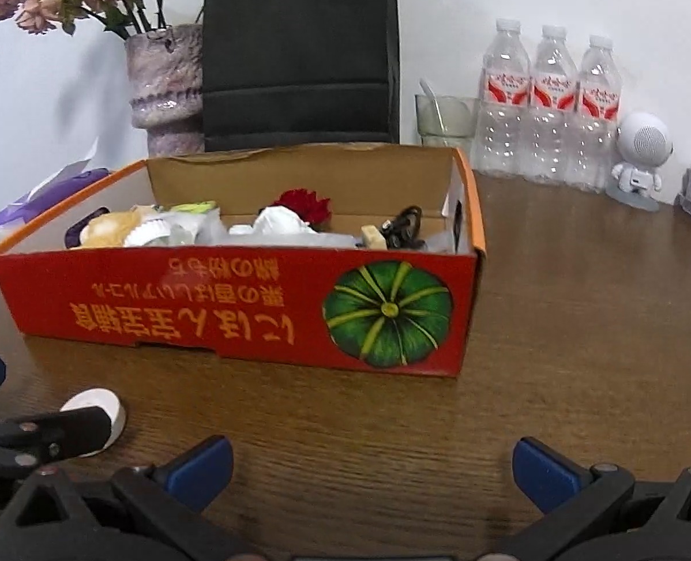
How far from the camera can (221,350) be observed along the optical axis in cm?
22.6

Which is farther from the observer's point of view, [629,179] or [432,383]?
[629,179]

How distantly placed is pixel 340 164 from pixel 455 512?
0.318m

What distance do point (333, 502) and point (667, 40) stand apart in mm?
691

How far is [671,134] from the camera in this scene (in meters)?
0.477

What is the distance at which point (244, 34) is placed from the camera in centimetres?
48.3

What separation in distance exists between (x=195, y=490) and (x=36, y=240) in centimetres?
29.3

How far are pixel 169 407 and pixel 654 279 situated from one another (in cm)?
37.6

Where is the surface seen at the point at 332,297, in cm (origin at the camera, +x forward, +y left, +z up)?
(19.3, 0.6, -0.7)

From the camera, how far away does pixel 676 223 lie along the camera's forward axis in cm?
43.6

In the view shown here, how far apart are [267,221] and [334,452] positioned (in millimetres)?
165

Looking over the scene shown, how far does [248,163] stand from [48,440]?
333 mm

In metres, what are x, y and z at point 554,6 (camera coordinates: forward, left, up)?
(0.451, -0.273, 0.393)

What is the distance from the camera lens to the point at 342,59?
0.469m

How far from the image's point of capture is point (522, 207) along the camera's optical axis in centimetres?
44.3

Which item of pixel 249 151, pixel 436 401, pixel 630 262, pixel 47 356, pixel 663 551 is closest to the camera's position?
pixel 663 551

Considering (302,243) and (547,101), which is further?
(547,101)

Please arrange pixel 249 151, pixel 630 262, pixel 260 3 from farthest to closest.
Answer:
pixel 260 3
pixel 249 151
pixel 630 262

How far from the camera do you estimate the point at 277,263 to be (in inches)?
7.45

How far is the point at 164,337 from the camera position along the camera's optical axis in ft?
0.753

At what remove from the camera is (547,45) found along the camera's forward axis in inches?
18.25

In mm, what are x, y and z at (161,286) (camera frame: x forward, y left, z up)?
(209, 96, -1)

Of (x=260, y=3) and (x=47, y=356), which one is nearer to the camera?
(x=47, y=356)
